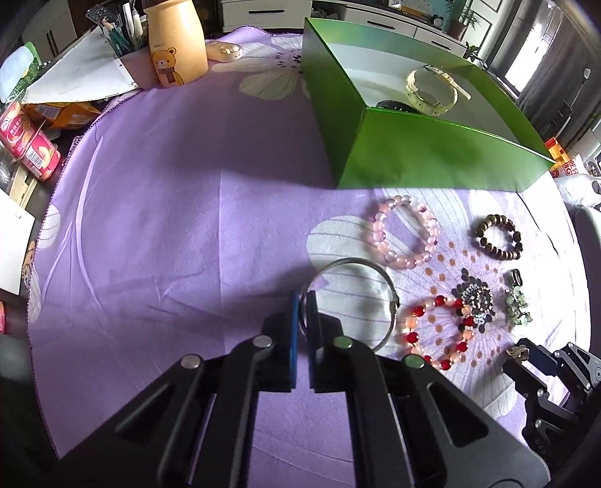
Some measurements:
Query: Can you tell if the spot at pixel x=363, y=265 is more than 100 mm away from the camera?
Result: Yes
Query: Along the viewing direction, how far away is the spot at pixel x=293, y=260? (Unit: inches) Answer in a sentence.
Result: The spot at pixel x=293, y=260 lies at roughly 5.5 in from the camera.
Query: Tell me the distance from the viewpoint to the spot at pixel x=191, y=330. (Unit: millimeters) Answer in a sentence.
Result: The distance between the lens and the spot at pixel x=191, y=330 is 116 mm.
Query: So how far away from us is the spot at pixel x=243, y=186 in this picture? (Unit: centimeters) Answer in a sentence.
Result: The range from the camera to the spot at pixel x=243, y=186 is 15.6 cm.
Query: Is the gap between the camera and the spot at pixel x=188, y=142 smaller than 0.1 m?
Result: No
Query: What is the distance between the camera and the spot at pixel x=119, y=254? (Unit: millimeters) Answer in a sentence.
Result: The spot at pixel x=119, y=254 appears at a camera distance of 127 mm.
